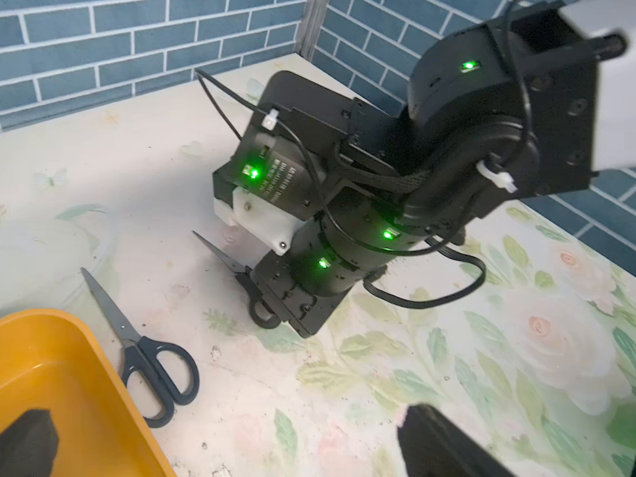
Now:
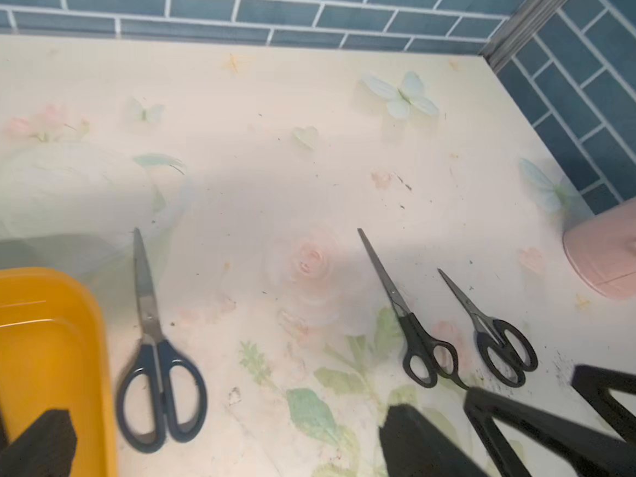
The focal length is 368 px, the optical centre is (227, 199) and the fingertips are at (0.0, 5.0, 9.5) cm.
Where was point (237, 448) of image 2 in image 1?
[233, 387]
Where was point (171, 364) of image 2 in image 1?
[156, 352]
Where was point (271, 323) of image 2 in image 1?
[221, 289]
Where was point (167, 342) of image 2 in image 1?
[145, 338]
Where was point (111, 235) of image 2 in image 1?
[62, 282]
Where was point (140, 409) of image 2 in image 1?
[144, 397]
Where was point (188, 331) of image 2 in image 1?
[158, 323]
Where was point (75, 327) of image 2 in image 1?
[65, 361]
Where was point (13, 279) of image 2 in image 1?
out of view
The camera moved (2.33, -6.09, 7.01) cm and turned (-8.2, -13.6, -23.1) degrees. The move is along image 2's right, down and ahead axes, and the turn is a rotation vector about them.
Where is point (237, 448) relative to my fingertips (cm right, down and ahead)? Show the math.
Same point in image 1: (233, 387)
Lens distortion: small
Without the rotation = (233, 387) rotated by (8.2, 13.6, 23.1) degrees = (255, 332)
Parallax in y = 332 - 448 = -116 px
Pixels from centre = 332 - 199 = 133 px
Depth = (focal length * move down - pixels from centre * move ahead) / parallax = (368 * (-6.09) - 133 * 7.01) / (-116) = (-2241.12 - 932.33) / (-116) = -3173.45 / (-116) = 27.4 cm
Right of the camera ≈ 0.8 cm
Down from the camera ≈ 17.3 cm
Offset = (right, down, depth) - fingertips = (0.8, 17.3, 27.4) - (0.0, 5.0, 9.5) = (0.8, 12.3, 17.9) cm
Between the fingers? no
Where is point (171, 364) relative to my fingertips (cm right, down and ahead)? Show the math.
Same point in image 1: (156, 352)
Lens distortion: small
Without the rotation = (156, 352) rotated by (8.2, 13.6, 23.1) degrees = (203, 271)
Parallax in y = 271 - 364 = -93 px
Pixels from centre = 271 - 199 = 72 px
Depth = (focal length * move down - pixels from centre * move ahead) / parallax = (368 * (-6.09) - 72 * 7.01) / (-93) = (-2241.12 - 504.72) / (-93) = -2745.84 / (-93) = 29.5 cm
Right of the camera ≈ -4.5 cm
Down from the camera ≈ 12.3 cm
Offset = (right, down, depth) - fingertips = (-4.5, 12.3, 29.5) - (0.0, 5.0, 9.5) = (-4.5, 7.3, 20.0) cm
Between the fingers? no
